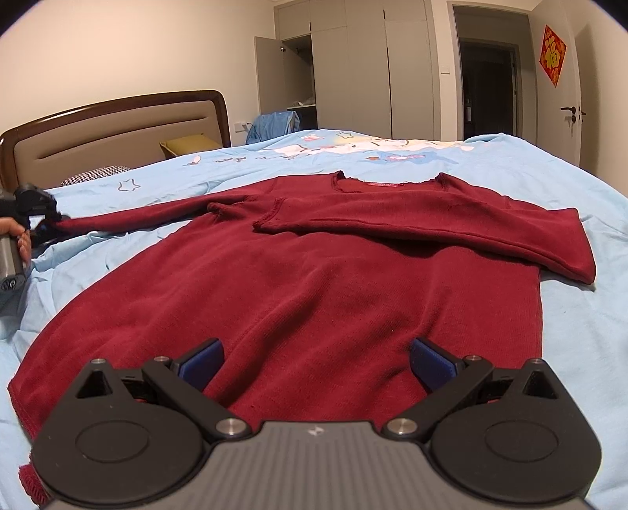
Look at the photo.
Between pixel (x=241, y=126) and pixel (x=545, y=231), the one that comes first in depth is pixel (x=545, y=231).
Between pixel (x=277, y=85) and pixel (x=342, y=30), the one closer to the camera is pixel (x=342, y=30).
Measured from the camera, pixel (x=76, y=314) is 0.19 m away.
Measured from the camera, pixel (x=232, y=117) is 2.48 m away.
